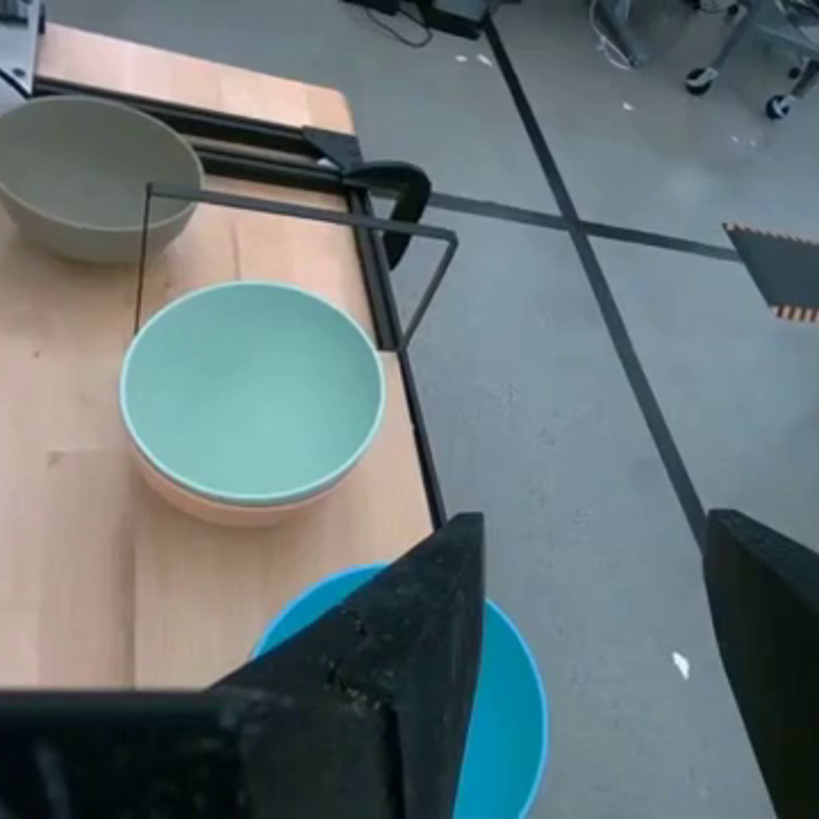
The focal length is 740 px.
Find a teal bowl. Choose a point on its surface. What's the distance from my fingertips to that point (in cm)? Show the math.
Where the fingertips would meet: at (593, 539), depth ≈ 10.9 cm
Teal bowl: at (253, 387), depth ≈ 48.1 cm
Forward = object depth − fingertip depth = 48.1 − 10.9 = 37.2 cm
Right of the fingertips ≈ -18.6 cm
Down from the fingertips ≈ -3.6 cm
Total distance = √(forward² + right² + down²) = √(37.2² + (-18.6)² + (-3.6)²) = 41.7 cm
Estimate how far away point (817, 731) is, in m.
0.074
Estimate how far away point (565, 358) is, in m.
2.103
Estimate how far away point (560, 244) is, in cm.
240.7
